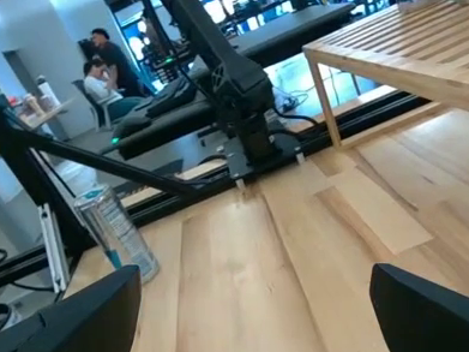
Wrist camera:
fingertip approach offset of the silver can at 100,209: 0.337 meters
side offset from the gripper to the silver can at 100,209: left by 0.157 meters
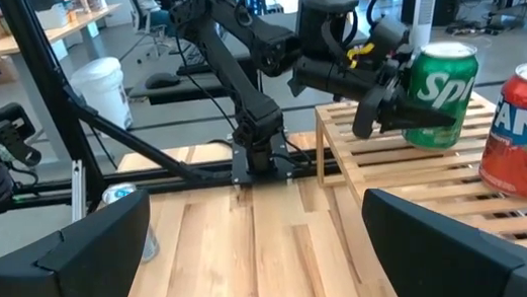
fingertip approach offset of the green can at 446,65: 0.265 meters
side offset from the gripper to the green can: right by 0.227 meters
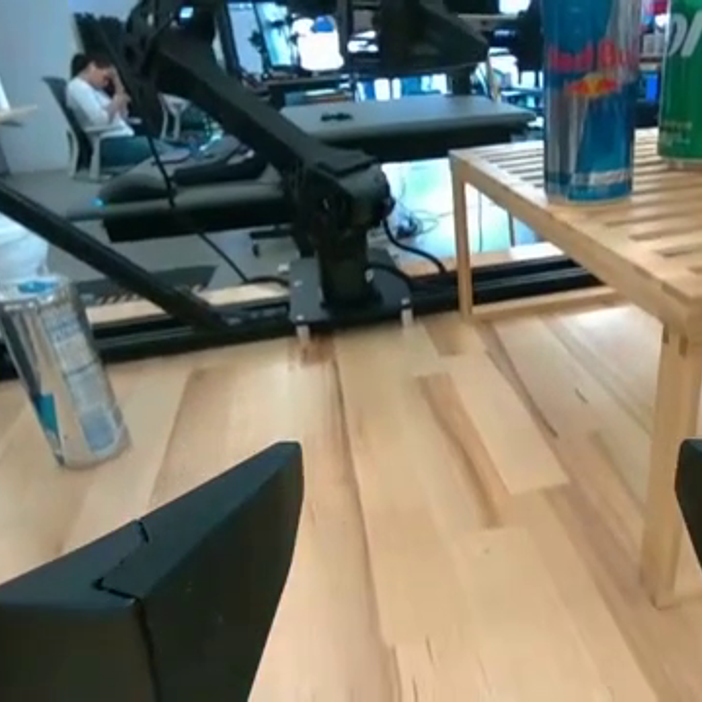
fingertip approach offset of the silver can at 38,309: 0.296 meters
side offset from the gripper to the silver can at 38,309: left by 0.270 meters
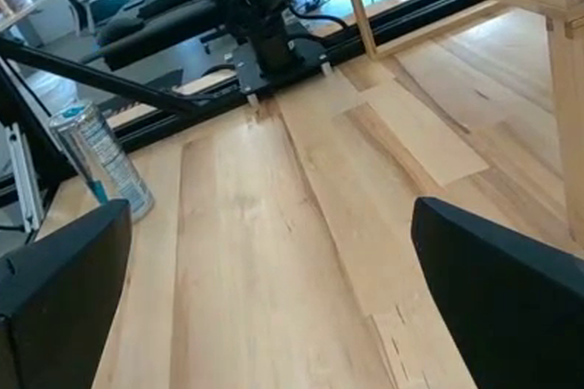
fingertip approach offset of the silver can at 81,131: 0.337 meters
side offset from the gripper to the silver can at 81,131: left by 0.157 meters
